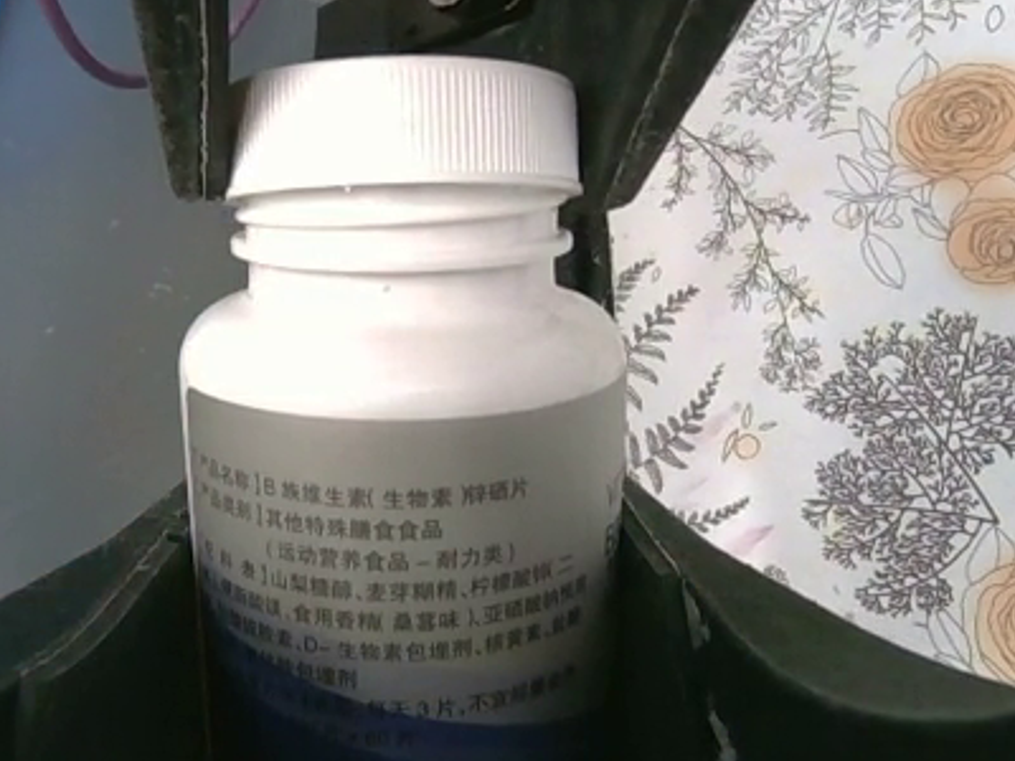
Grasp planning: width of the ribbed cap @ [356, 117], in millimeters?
12 mm.
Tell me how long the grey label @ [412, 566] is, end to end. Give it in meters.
0.044 m.
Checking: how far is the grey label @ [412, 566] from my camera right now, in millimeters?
96 mm.
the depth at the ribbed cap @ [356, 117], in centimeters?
9.3 cm.
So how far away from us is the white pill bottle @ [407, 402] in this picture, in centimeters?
9.2 cm.
